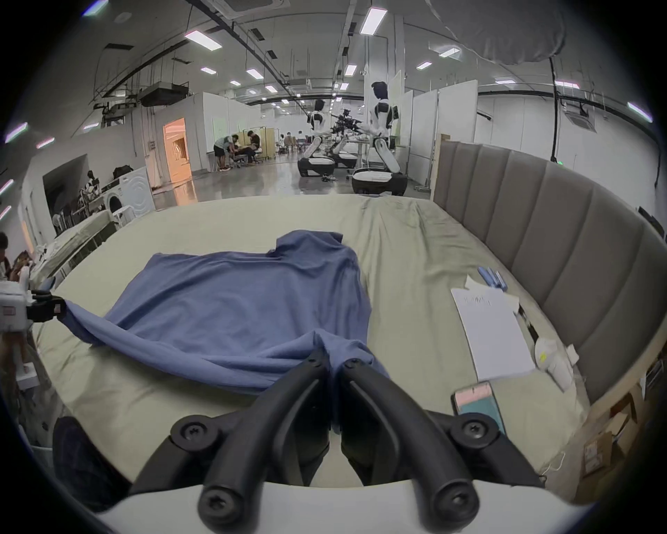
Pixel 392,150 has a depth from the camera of 225.7 centimeters.
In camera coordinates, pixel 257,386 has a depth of 17.0 centimeters.
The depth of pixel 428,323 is 32.7 centimeters.
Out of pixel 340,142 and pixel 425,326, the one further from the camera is pixel 340,142.
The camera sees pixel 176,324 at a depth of 29.6 centimeters.
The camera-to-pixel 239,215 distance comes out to 75.4 centimeters.
